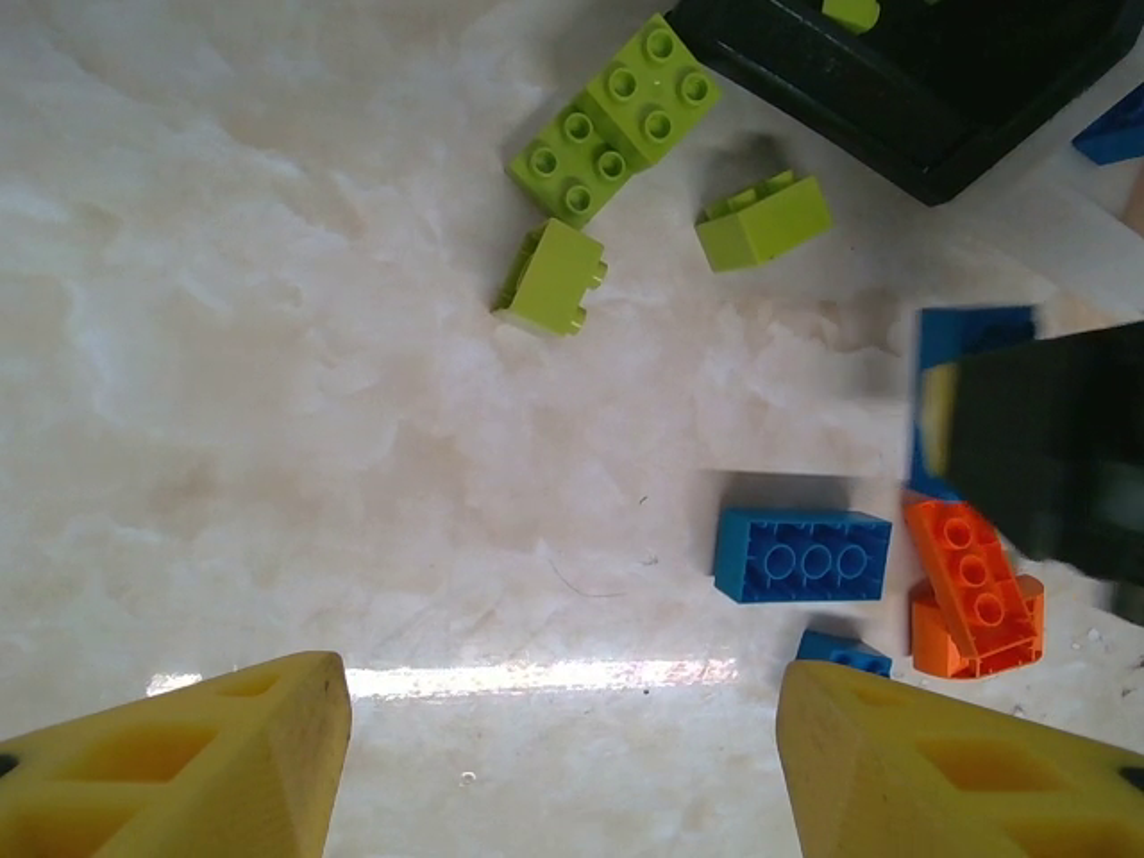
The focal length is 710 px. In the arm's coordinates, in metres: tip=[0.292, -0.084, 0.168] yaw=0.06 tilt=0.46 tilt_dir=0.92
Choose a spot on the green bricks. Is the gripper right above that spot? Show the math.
Green bricks: pixel (617, 117)
Spot straight below the gripper: (423, 486)
Offset right in the picture ≈ 0.056 m
Offset up in the picture ≈ 0.117 m
Picture right, in the arm's axes = (cos(yaw), sin(yaw)) = (cos(0.06), sin(0.06)) = (0.998, 0.060)
Picture up, in the arm's axes = (-sin(yaw), cos(yaw)) = (-0.060, 0.998)
Move = offset right × picture right + offset up × picture up = 0.056 × (0.998, 0.060) + 0.117 × (-0.060, 0.998) = (0.049, 0.120) m
New position = tip + move = (0.292, -0.084) + (0.049, 0.120) = (0.341, 0.036) m
Distance to move = √(0.049² + 0.120²) = 0.130 m
Lined up (within 0.02 m)? 0.130 ≥ 0.02, so no
